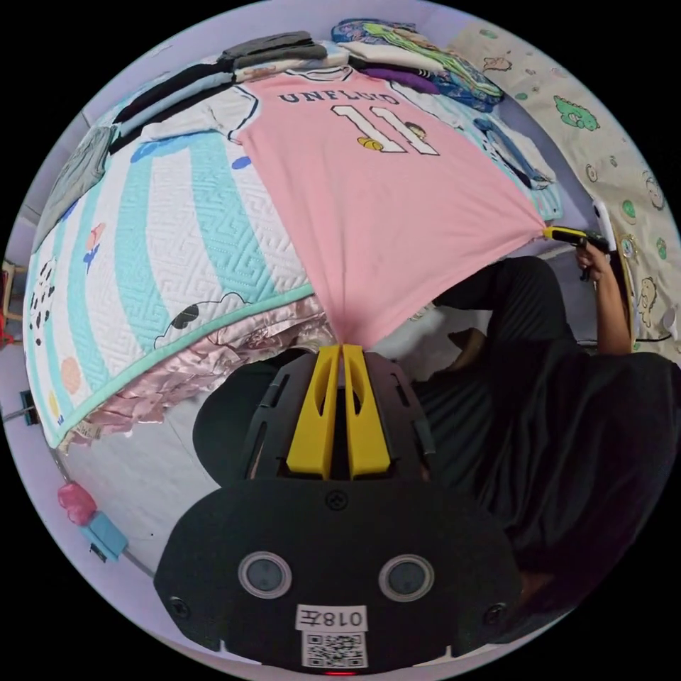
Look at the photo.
3D dist point (430, 328) to point (400, 358) ... 24 cm
point (264, 230) z-depth ... 23 cm
measured depth of point (498, 443) ... 21 cm
